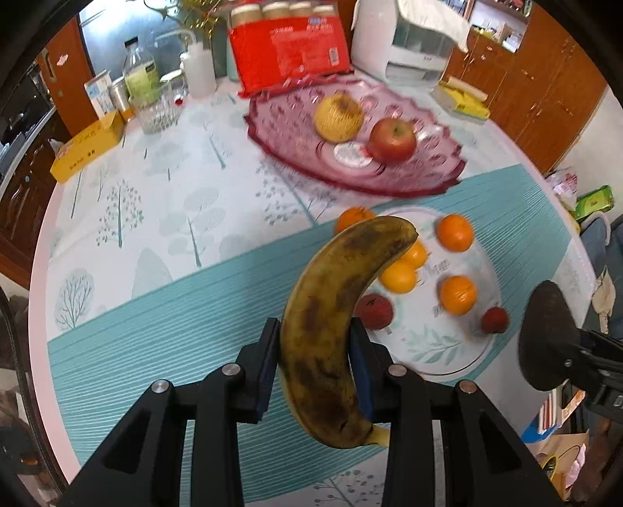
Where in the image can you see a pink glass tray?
(295, 129)

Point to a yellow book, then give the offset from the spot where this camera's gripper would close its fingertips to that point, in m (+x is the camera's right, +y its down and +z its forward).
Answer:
[461, 100], offset (0.365, -0.429, 0.254)

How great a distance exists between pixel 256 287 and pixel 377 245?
0.137m

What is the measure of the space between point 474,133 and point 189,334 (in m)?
0.652

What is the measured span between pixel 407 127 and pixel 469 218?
5.99 inches

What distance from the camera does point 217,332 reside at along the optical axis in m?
0.199

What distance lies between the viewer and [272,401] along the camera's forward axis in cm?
17.8

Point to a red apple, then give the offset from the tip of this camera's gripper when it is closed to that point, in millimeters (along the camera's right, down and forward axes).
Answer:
[393,139], offset (101, -186, 120)

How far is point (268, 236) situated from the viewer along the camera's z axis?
0.804ft

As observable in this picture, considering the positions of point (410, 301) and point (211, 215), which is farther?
point (211, 215)

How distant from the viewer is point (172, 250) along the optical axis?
0.230m

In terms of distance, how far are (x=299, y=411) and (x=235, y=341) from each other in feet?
0.398

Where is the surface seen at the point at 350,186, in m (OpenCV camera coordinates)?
(0.034, -0.064, 0.189)

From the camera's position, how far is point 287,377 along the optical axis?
9.8 cm

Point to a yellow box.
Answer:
[87, 150]

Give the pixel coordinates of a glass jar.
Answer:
[157, 109]

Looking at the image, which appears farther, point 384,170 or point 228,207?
point 384,170

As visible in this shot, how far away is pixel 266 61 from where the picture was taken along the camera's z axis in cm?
31.8

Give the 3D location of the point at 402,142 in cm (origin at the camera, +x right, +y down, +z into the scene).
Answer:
(11.3, -14.8, 24.8)

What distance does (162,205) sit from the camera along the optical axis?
0.255 metres

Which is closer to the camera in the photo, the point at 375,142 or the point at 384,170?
the point at 375,142

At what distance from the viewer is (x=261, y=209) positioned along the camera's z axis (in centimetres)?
25.9

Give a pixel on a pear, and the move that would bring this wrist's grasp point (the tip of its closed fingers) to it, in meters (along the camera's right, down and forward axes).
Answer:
(338, 117), offset (0.037, -0.223, 0.134)
